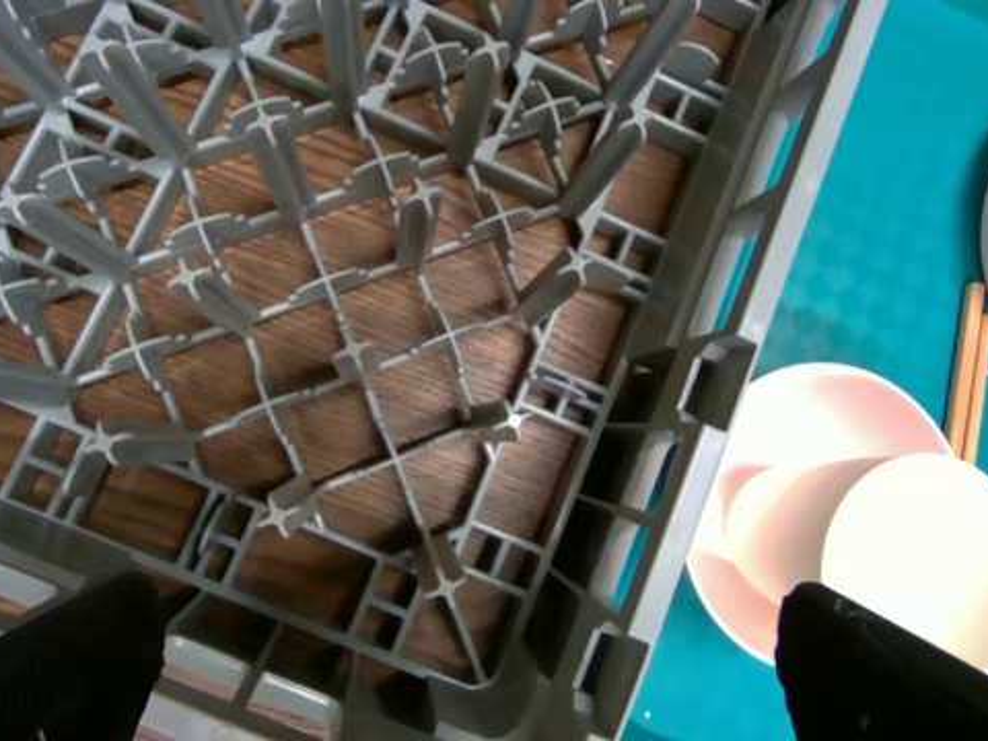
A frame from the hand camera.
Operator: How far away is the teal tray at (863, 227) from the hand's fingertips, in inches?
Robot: 12.3 inches
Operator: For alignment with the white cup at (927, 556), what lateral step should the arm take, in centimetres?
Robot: right 15.0 centimetres
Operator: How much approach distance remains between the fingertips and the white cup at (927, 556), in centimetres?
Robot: 9.9 centimetres
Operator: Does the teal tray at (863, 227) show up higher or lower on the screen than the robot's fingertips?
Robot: higher
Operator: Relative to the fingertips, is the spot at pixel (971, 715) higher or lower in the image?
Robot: lower
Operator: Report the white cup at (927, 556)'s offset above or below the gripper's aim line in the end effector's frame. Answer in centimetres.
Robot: down 7.8 centimetres
